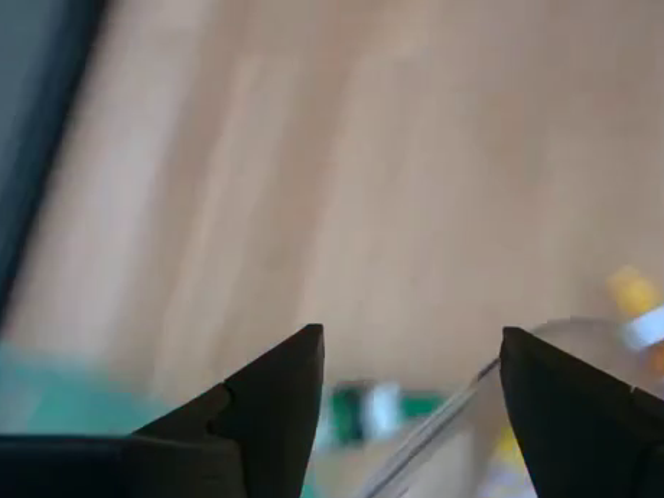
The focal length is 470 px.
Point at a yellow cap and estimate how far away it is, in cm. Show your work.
Pixel: (637, 295)
Edges: (617, 301), (649, 282)
Size in pixels = √((649 − 617)² + (301 − 282)²) = 37 px
Physical size ≈ 1.9 cm
Depth = focal length × physical size ÷ size in pixels = 470 × 1.9 ÷ 37 = 24.1 cm
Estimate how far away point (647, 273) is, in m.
0.257
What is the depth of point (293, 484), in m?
0.082
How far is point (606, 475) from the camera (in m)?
0.066
